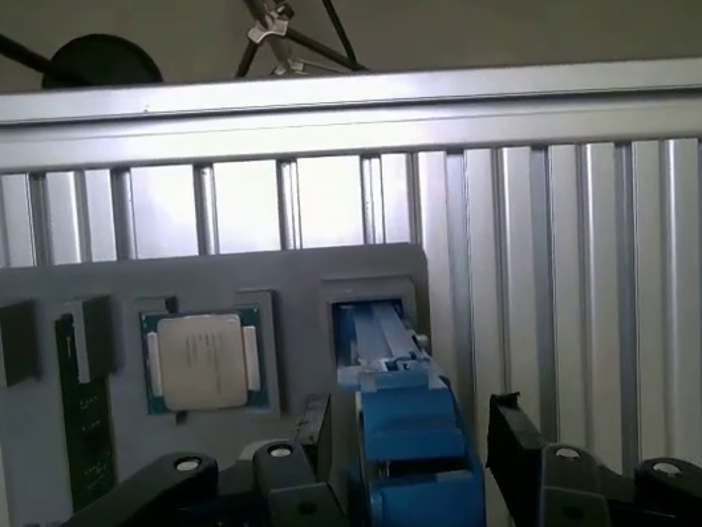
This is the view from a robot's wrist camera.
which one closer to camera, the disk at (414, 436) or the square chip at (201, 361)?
The disk.
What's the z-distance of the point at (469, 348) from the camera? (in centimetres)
25.1 centimetres.
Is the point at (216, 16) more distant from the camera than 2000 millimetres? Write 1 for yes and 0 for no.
0
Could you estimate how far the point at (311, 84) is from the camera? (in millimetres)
246 millimetres.
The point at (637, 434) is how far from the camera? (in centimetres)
25.2 centimetres.
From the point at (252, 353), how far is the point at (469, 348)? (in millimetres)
101 millimetres.
